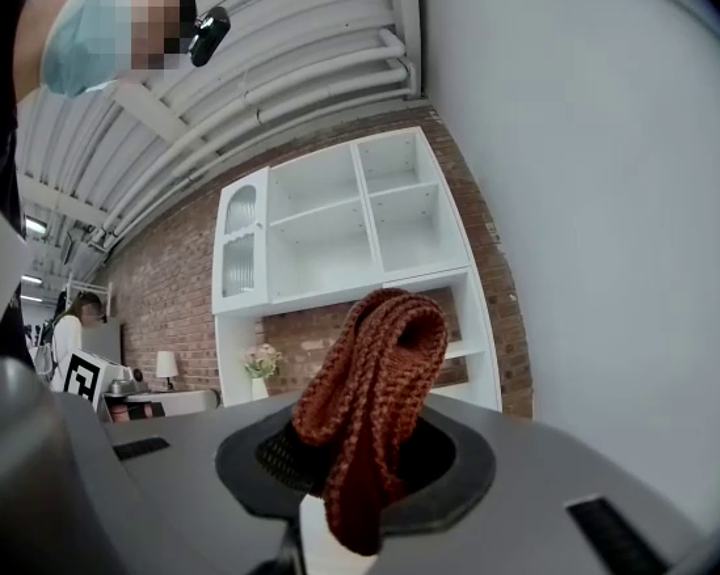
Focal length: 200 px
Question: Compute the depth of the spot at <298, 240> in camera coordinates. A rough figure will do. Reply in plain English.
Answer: 914 mm.

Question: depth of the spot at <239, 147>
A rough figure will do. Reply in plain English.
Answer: Roughly 1174 mm.

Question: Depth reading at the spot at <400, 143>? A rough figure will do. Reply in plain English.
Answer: Roughly 771 mm.

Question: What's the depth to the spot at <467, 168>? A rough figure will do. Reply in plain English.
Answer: I'd say 963 mm.

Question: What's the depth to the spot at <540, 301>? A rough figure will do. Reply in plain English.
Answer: It's about 634 mm away.

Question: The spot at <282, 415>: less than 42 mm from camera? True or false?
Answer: False.

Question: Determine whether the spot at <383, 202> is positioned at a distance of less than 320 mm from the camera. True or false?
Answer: False.

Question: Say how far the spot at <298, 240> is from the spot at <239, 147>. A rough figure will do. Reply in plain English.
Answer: 1078 mm

